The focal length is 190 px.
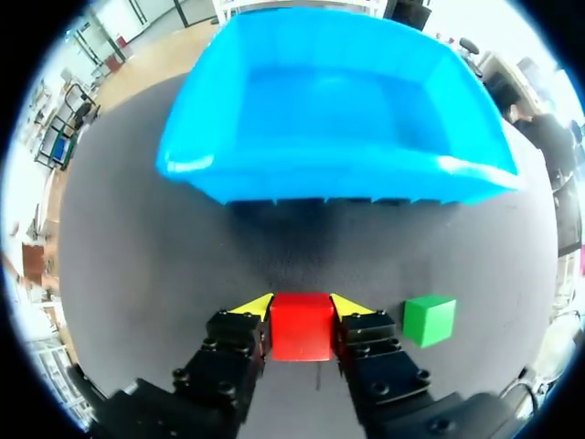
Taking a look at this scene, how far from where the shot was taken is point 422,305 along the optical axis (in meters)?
0.10

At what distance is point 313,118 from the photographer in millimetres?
139

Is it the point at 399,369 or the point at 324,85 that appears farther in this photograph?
the point at 324,85

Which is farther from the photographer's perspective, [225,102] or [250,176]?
[225,102]

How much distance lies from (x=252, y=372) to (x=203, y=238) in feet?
0.33

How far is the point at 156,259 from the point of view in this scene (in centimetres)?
12.3

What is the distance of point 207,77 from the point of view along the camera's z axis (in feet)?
0.25

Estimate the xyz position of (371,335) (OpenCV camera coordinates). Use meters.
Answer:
(0.029, 0.046, 0.066)

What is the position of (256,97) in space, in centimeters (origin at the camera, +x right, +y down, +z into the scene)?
(-4.0, -11.3, 14.2)

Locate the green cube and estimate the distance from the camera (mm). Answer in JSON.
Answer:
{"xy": [429, 320], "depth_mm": 91}

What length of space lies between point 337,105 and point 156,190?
0.17 m

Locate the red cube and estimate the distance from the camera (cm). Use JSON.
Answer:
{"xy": [301, 326], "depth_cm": 8.5}

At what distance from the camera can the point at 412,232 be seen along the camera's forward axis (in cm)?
13.0

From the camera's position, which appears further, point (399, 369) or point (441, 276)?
point (441, 276)

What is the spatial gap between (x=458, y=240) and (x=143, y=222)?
27.7 cm

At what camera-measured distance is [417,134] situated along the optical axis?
0.459ft

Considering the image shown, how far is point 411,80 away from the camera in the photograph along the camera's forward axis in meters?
0.15

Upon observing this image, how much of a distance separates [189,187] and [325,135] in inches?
4.51

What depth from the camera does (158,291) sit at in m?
0.12

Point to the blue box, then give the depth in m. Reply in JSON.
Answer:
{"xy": [338, 120], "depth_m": 0.140}
